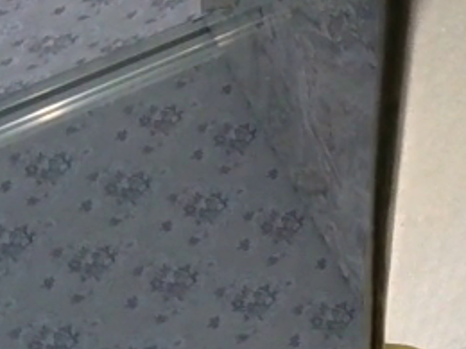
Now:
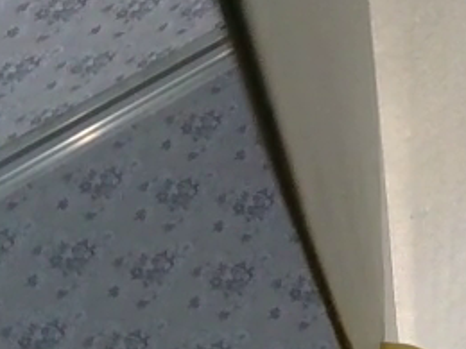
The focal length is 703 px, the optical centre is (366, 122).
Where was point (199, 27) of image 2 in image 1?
[170, 18]
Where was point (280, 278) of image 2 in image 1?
[224, 286]
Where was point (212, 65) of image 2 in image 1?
[180, 58]
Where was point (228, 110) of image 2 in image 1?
[190, 106]
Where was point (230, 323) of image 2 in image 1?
[166, 327]
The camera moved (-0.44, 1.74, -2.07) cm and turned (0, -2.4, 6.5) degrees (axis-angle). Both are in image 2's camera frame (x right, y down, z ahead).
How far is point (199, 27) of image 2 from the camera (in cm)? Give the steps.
Match in image 1: (170, 18)
Lens distortion: small
Without the rotation = (170, 18) rotated by (0, 2.4, -6.5) degrees = (191, 40)
Parallax in y = 40 - 27 = 13 px
Pixels from centre = 40 - 122 = -82 px
Depth = (focal length × move down - pixels from centre × move ahead) / parallax = (703 × 1.74 - (-82) × (-2.07)) / 13 = (1223.22 - 169.74) / 13 = 1053.48 / 13 = 81.0 cm
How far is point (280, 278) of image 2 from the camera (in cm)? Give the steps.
Match in image 1: (224, 286)
Lens distortion: small
Without the rotation = (224, 286) rotated by (0, 2.4, -6.5) degrees = (274, 298)
Parallax in y = 298 - 278 = 20 px
Pixels from centre = 298 - 122 = 176 px
Depth = (focal length × move down - pixels from centre × move ahead) / parallax = (703 × 1.74 - 176 × (-2.07)) / 20 = (1223.22 - (-364.32)) / 20 = 1587.54 / 20 = 79.4 cm
